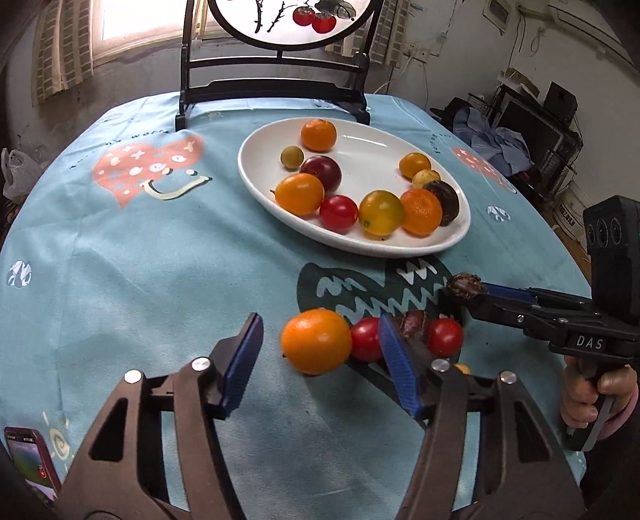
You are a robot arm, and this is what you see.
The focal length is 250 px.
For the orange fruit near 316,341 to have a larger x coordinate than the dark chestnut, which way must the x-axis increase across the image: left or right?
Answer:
left
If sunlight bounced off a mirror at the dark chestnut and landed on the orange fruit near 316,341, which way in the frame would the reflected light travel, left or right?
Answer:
left
